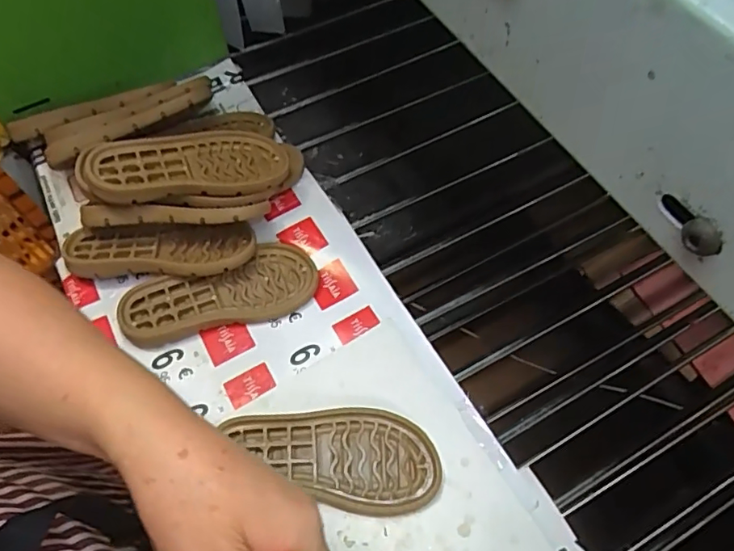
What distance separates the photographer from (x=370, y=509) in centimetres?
38.7

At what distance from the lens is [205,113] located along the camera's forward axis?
61.4cm

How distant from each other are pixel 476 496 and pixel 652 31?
33.0cm

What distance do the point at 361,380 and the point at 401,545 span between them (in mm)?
129

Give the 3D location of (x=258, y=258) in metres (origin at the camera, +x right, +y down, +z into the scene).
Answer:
(-0.103, -0.016, 0.501)

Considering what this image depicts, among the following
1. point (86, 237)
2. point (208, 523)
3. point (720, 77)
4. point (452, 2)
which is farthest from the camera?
point (86, 237)

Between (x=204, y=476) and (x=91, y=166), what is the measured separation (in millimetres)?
344

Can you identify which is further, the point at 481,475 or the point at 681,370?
the point at 681,370

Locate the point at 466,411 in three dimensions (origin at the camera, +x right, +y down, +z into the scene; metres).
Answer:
(0.080, 0.111, 0.435)

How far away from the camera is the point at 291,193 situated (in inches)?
21.57

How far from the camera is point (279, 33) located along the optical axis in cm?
70.7

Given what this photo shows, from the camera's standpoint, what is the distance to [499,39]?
0.243 metres

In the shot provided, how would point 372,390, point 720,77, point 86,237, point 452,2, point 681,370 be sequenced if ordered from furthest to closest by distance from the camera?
point 681,370, point 86,237, point 372,390, point 452,2, point 720,77

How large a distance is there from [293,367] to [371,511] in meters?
0.133

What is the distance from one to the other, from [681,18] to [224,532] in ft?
0.787

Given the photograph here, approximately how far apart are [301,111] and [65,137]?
0.915ft

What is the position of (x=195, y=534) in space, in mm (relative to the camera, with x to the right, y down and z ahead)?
(-68, 103, 209)

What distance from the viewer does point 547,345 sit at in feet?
3.484

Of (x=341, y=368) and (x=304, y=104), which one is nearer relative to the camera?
(x=341, y=368)

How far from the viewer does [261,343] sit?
0.468 meters

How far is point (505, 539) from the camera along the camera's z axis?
0.386 metres

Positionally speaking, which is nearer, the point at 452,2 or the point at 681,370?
the point at 452,2

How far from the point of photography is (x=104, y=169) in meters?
0.463
